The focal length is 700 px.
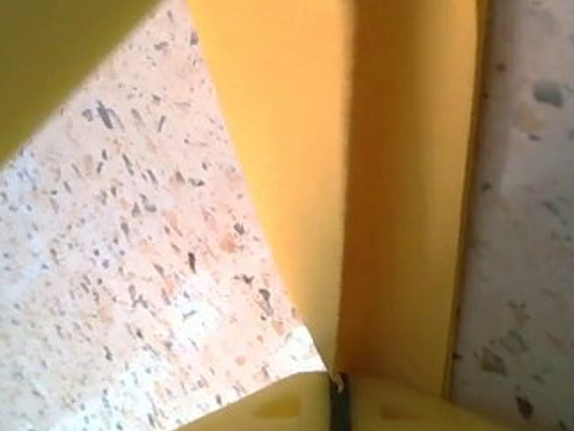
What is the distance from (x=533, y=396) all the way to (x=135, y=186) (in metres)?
0.07

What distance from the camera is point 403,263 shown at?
7.8 centimetres

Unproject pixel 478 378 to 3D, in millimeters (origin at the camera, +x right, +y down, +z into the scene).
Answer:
(22, 18, 80)

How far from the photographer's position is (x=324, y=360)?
0.09m

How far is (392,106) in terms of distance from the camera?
69 mm

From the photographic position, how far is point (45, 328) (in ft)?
0.60

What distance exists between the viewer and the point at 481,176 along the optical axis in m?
0.07

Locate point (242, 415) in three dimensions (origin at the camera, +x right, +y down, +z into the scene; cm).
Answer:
(-0.5, 2.2, 7.9)

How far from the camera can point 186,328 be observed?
128 millimetres

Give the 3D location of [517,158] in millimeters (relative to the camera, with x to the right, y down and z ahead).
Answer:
(22, -5, 66)

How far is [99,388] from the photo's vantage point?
0.560 ft

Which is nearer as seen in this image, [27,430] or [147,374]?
[147,374]

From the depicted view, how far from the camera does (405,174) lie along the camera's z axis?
0.236ft

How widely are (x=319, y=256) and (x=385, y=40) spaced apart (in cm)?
3.0

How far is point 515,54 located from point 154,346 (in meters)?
0.10

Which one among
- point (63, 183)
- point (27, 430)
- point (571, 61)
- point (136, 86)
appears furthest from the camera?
point (27, 430)

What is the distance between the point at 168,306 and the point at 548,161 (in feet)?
0.27

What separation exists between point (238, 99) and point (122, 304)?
71 millimetres

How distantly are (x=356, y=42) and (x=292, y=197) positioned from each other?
0.03 meters

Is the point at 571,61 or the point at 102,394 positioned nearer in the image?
the point at 571,61

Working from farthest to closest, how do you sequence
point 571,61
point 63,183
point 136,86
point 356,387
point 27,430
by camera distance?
point 27,430
point 63,183
point 136,86
point 356,387
point 571,61

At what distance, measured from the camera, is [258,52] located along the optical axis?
0.08 m
